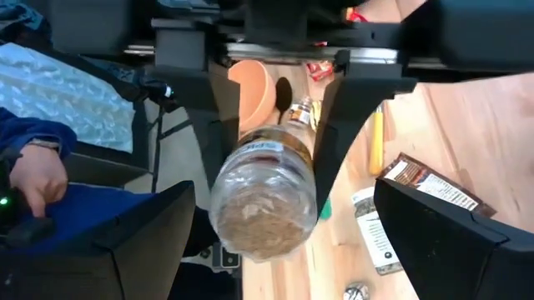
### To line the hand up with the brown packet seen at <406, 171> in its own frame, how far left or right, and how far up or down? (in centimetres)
18 cm right, then 10 cm down

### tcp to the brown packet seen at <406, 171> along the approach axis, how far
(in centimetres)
23 cm

